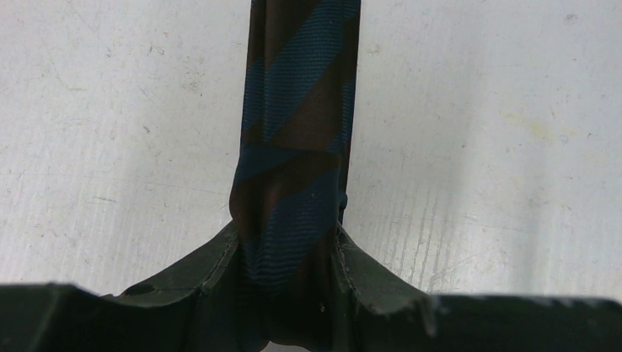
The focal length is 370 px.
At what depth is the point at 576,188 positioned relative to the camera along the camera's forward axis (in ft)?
0.507

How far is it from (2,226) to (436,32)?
21.4 centimetres

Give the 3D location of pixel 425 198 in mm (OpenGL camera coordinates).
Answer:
(48, -10, -156)

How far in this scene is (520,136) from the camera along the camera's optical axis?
6.20 inches

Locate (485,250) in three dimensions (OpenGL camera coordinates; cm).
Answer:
(7.3, -3.1, -15.3)

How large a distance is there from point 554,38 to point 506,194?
0.238 ft

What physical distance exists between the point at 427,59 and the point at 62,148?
169 mm

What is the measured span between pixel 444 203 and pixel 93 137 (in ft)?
0.519

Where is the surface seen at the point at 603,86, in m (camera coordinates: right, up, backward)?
(0.126, 0.039, -0.159)

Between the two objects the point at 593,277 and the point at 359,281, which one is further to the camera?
the point at 593,277

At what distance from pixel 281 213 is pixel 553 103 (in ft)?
0.422

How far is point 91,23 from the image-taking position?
0.553ft

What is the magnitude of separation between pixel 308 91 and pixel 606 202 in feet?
0.435

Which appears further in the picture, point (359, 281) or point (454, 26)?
point (454, 26)

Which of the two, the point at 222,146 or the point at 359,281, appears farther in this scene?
the point at 222,146

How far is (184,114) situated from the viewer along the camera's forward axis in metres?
0.162

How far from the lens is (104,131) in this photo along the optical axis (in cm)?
16.3

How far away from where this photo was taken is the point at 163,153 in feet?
0.528

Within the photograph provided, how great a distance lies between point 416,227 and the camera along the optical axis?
15.5 centimetres

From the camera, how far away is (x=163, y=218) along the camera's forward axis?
158 mm

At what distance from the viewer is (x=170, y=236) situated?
0.157 metres
